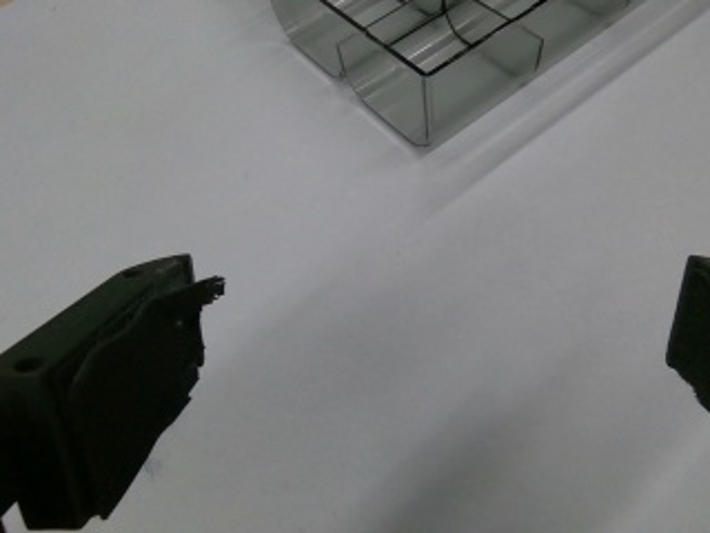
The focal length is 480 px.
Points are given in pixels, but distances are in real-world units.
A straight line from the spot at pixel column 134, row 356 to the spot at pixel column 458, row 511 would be 4.3 inches long.
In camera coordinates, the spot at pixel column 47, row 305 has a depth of 8.0 inches.
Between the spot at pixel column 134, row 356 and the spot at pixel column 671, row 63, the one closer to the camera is the spot at pixel column 134, row 356.
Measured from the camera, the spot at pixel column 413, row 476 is 5.8 inches away.
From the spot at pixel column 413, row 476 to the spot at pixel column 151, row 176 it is 6.8 inches.
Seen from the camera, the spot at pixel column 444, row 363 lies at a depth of 6.3 inches.
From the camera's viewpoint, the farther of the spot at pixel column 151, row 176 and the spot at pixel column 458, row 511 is the spot at pixel column 151, row 176.
